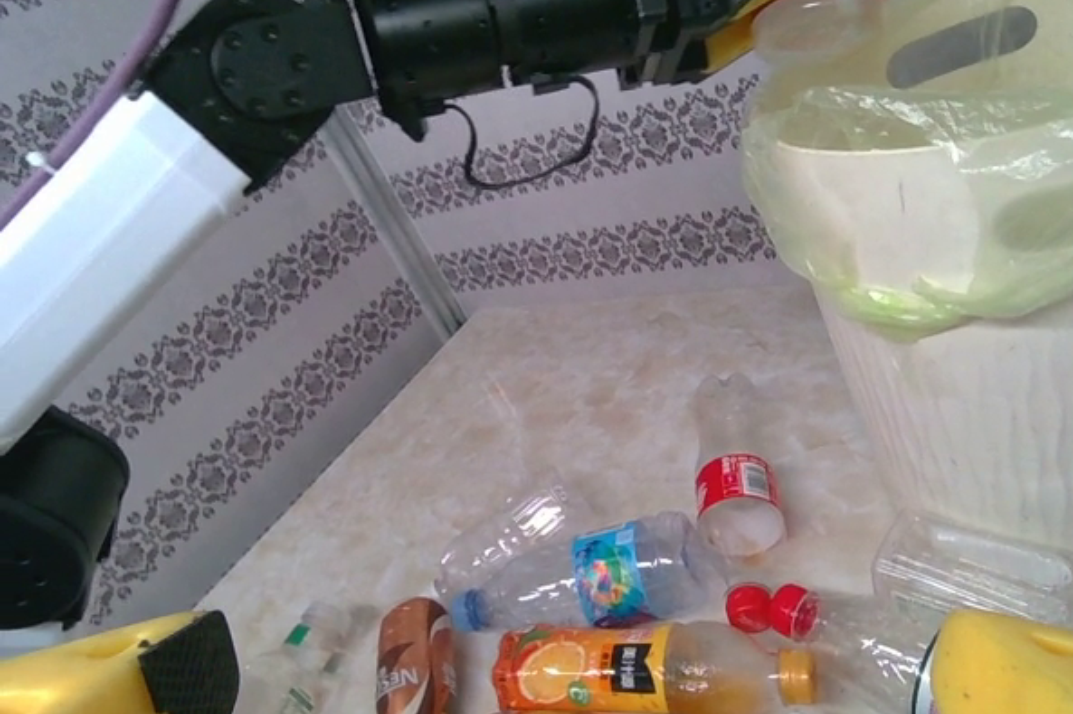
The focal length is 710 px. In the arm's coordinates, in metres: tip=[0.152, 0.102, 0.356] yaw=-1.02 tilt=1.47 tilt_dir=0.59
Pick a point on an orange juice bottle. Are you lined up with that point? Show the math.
Orange juice bottle: pixel (701, 669)
Where the gripper would land, going straight down: below the picture
Offset right in the picture ≈ -0.047 m
Offset up in the picture ≈ 0.201 m
Picture right, in the arm's axes = (cos(yaw), sin(yaw)) = (cos(-1.02), sin(-1.02)) = (0.523, -0.852)
Picture up, in the arm's axes = (-sin(yaw), cos(yaw)) = (0.852, 0.523)
Move = offset right * picture right + offset up * picture up = -0.047 * (0.523, -0.852) + 0.201 * (0.852, 0.523) = (0.147, 0.145) m
Target = tip + move = (0.152, 0.102) + (0.147, 0.145) = (0.299, 0.247) m
Distance to move = sqrt(0.147^2 + 0.145^2) = 0.206 m
Lined up (within 0.02 m)? 0.206 >= 0.02, so no
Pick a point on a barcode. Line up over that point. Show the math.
Barcode: pixel (753, 478)
Where the gripper would land, going straight down: below the picture
Offset right in the picture ≈ 0.016 m
Offset up in the picture ≈ 0.338 m
Picture right, in the arm's axes = (cos(yaw), sin(yaw)) = (cos(-1.02), sin(-1.02)) = (0.523, -0.852)
Picture up, in the arm's axes = (-sin(yaw), cos(yaw)) = (0.852, 0.523)
Move = offset right * picture right + offset up * picture up = 0.016 * (0.523, -0.852) + 0.338 * (0.852, 0.523) = (0.296, 0.163) m
Target = tip + move = (0.152, 0.102) + (0.296, 0.163) = (0.448, 0.265) m
Distance to move = sqrt(0.296^2 + 0.163^2) = 0.338 m
Lined up before the move (within 0.02 m)? 0.338 >= 0.02, so no
